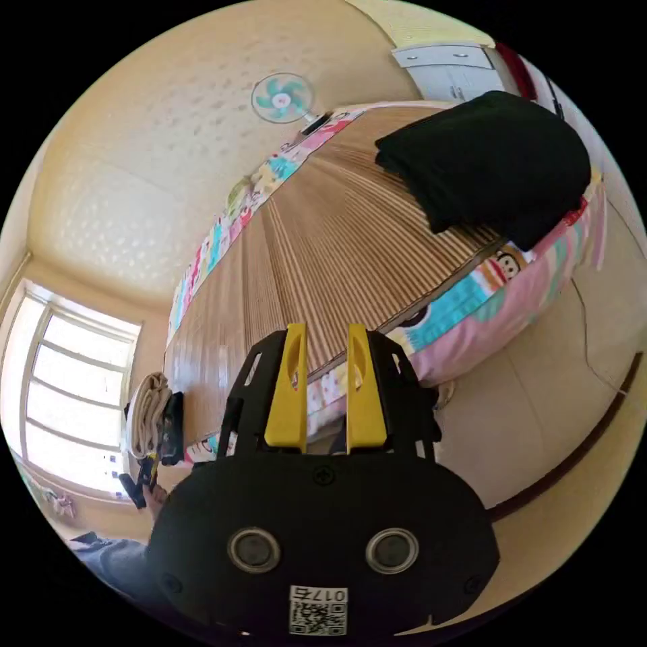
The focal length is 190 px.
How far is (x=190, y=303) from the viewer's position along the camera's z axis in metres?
1.256

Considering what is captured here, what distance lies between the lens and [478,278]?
0.736ft

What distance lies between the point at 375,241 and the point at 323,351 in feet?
0.840

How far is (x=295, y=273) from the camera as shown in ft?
1.675

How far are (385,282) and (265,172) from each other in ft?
4.920

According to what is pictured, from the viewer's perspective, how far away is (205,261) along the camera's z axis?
134.5cm

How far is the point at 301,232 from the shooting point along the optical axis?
55.1cm

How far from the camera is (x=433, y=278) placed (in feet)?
0.910

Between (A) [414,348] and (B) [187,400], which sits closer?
(A) [414,348]

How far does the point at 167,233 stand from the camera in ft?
4.769

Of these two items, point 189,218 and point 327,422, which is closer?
point 327,422

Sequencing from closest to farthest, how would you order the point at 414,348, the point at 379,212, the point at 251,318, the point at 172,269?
1. the point at 414,348
2. the point at 379,212
3. the point at 251,318
4. the point at 172,269

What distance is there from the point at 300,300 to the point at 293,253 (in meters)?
0.183

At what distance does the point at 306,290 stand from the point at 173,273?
236.0 cm

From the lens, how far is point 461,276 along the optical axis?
9.69 inches

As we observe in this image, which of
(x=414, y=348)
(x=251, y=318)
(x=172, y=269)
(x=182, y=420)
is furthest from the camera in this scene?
(x=172, y=269)

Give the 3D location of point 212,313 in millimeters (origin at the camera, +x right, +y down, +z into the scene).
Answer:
(-561, -77, 846)

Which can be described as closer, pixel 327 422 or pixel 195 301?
pixel 327 422

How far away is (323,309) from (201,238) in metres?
2.082

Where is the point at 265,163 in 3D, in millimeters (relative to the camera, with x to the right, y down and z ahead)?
(-535, -1485, 1266)

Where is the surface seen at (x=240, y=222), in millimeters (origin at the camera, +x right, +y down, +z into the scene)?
(-553, -690, 1049)

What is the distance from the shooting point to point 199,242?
1701mm

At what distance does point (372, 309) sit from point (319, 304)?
0.134m
